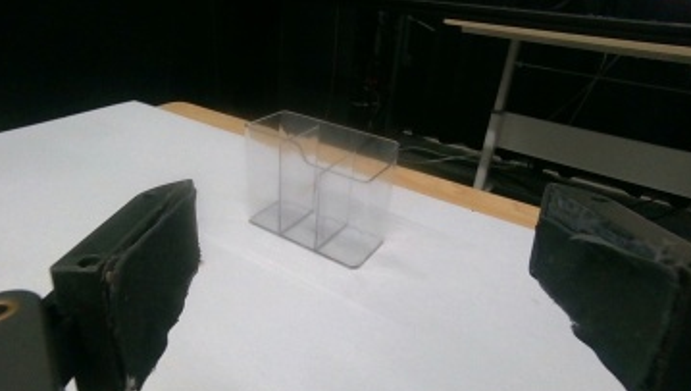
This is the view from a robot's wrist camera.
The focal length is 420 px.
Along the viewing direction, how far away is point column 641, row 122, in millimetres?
1696 mm.
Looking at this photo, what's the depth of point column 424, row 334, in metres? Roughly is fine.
0.31 m.
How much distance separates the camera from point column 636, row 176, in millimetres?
1499 mm.
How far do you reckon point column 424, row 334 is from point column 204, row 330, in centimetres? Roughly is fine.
16 cm.
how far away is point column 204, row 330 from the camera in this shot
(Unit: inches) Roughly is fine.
11 in.
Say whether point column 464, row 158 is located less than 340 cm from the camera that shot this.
Yes.
